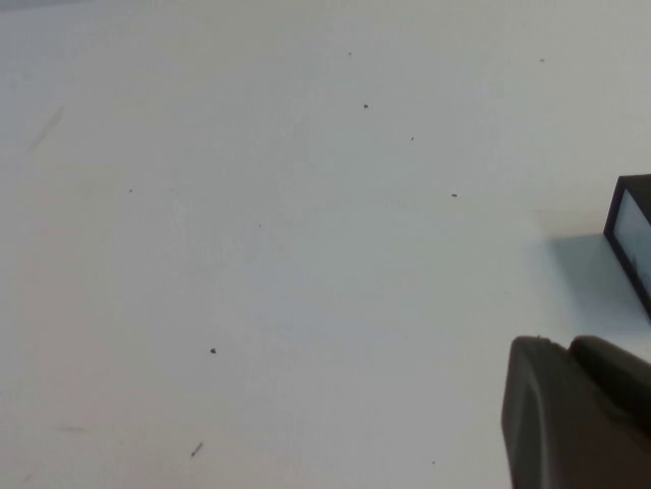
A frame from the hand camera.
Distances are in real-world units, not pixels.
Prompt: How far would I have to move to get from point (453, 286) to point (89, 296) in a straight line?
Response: 173 millimeters

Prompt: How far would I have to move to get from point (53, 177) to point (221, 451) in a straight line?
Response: 223 millimeters

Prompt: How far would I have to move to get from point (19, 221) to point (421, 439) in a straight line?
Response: 252 millimeters

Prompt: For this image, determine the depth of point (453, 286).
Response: 276 millimeters

